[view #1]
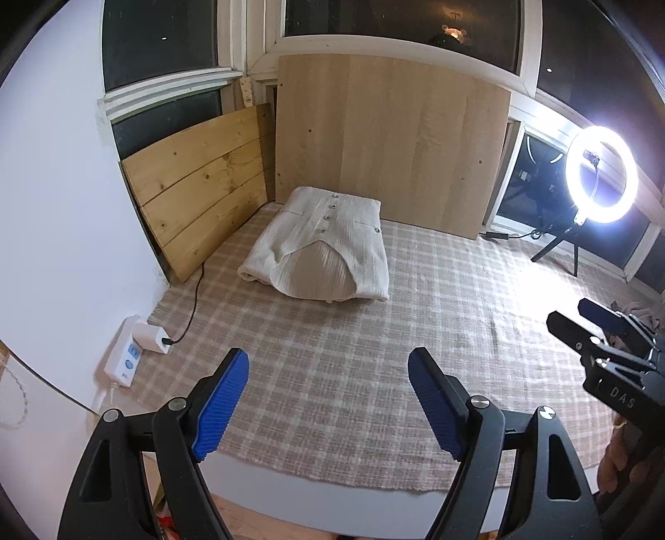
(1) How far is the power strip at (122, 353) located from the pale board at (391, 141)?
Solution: approximately 68 centimeters
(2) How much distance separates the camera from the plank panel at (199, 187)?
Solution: approximately 44 centimeters
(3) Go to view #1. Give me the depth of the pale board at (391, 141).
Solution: approximately 53 centimeters
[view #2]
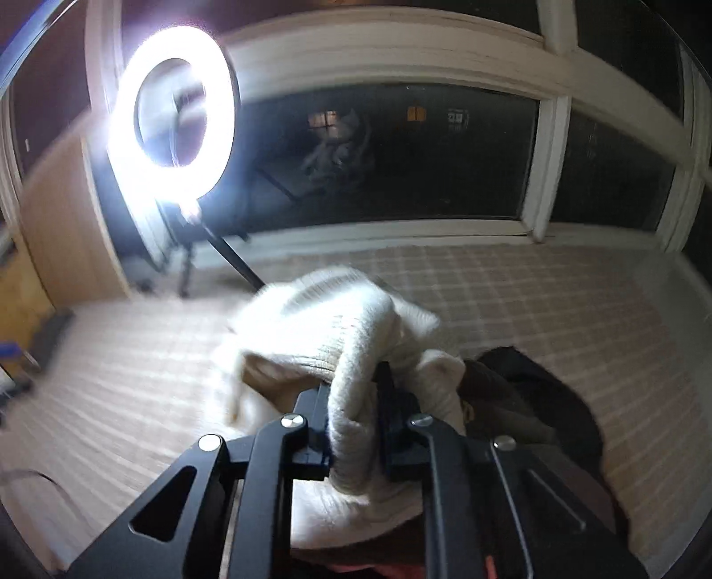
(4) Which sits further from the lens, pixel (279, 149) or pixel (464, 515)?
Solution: pixel (279, 149)
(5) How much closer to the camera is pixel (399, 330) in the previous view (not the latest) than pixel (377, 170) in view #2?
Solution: 7 centimeters
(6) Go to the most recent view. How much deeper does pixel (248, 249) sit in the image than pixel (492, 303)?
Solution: approximately 16 centimeters
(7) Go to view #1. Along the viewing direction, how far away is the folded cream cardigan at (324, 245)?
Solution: approximately 46 centimeters
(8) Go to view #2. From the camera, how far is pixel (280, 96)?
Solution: approximately 34 centimeters
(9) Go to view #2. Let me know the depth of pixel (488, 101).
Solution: approximately 35 centimeters
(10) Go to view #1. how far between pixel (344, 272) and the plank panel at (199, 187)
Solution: approximately 33 centimeters
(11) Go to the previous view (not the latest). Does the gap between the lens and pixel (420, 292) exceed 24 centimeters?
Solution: yes
